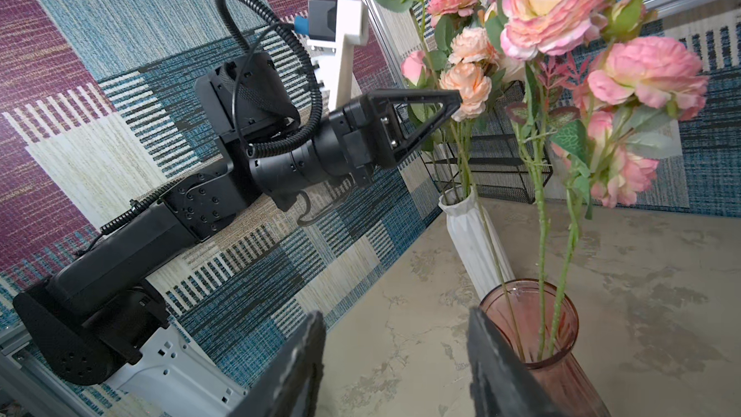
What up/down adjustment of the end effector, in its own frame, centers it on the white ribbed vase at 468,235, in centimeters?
23.2 down
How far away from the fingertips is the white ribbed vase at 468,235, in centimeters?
42.5
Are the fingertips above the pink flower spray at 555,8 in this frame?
no
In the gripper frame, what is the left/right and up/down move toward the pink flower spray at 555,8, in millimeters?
111 right / 93 up
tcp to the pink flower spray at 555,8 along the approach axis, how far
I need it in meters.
0.154
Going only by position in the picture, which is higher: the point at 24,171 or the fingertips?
the point at 24,171
